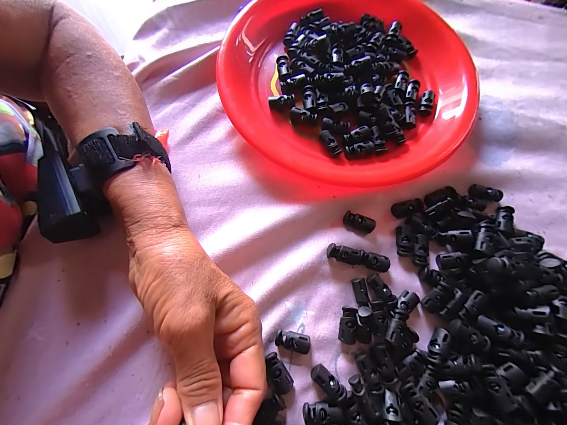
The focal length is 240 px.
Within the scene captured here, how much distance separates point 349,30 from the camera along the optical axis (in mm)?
269

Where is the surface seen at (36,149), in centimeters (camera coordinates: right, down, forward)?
(-25.3, -6.4, 25.0)

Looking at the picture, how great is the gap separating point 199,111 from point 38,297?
214 mm

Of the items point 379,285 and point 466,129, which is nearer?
point 379,285

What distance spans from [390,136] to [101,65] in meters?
0.258

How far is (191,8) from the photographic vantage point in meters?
0.287

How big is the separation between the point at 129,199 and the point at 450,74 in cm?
33.2

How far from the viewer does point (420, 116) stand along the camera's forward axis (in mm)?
256

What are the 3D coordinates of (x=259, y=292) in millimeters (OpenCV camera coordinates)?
(-20, 68, 206)

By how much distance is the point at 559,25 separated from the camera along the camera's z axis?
1.018ft

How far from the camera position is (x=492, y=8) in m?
0.309

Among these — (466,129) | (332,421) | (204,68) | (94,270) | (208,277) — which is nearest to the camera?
(208,277)

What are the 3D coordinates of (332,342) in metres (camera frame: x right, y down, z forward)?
(0.040, 0.106, 0.200)

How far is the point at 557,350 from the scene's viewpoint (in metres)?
0.176

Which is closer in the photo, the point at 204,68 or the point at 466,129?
the point at 466,129

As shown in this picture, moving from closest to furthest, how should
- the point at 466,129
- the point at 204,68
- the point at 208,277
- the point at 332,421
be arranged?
the point at 208,277 < the point at 332,421 < the point at 466,129 < the point at 204,68

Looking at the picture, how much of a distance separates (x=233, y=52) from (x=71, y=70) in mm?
144

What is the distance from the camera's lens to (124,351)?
18.8 centimetres

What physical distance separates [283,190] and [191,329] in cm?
13.8

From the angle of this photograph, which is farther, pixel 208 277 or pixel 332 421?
pixel 332 421

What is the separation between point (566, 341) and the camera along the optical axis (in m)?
0.175

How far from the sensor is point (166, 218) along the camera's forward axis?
16.5 cm

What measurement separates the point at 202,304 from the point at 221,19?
320 millimetres
